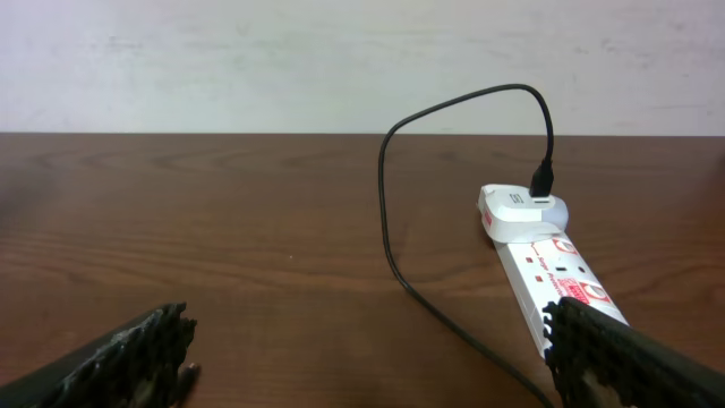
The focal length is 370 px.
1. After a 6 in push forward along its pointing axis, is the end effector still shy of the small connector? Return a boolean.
True
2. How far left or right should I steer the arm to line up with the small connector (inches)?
6.4 in right.
